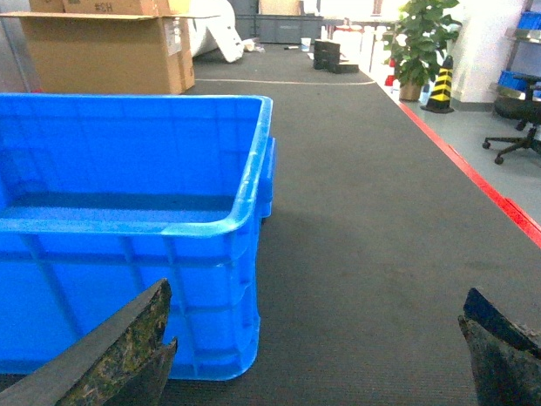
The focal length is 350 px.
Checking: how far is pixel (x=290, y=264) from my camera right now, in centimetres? 45
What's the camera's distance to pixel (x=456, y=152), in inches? 31
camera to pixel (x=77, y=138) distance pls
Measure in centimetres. 53
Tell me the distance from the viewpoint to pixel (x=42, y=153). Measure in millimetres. 547
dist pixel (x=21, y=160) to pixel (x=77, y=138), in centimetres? 11
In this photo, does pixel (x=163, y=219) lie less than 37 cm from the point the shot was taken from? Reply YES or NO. NO
